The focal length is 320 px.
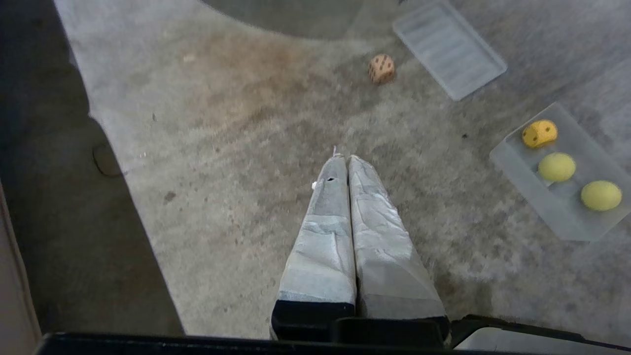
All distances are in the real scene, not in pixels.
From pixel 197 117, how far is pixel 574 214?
2.928 ft

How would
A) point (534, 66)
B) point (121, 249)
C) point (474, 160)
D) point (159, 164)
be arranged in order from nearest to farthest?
point (121, 249)
point (159, 164)
point (474, 160)
point (534, 66)

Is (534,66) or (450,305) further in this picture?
(534,66)

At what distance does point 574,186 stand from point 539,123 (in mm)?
173

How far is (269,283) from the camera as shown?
0.634 meters

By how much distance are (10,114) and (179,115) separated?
36.3 centimetres

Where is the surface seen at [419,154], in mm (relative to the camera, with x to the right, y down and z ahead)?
(238, -74, 742)

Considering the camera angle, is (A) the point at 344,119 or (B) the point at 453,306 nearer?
(B) the point at 453,306

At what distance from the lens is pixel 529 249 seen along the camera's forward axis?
2.282ft

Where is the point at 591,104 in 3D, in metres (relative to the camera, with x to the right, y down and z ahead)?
(0.715, -0.215, 0.825)

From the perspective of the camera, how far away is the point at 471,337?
39.4 cm

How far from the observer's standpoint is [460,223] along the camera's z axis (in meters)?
0.701

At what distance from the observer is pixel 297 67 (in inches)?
31.02

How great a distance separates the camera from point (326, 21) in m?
0.836

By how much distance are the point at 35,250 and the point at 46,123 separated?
280mm

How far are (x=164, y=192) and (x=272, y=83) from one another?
35.2cm

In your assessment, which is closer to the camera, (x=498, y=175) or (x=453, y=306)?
(x=453, y=306)

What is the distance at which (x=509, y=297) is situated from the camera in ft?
2.175

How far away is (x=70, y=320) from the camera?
1.932 feet

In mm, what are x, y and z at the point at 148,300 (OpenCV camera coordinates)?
(-324, 220, 609)

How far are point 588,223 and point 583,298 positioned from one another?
6.58 inches

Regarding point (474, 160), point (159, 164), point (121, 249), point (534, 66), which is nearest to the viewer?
point (121, 249)

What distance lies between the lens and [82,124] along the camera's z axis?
0.702 metres
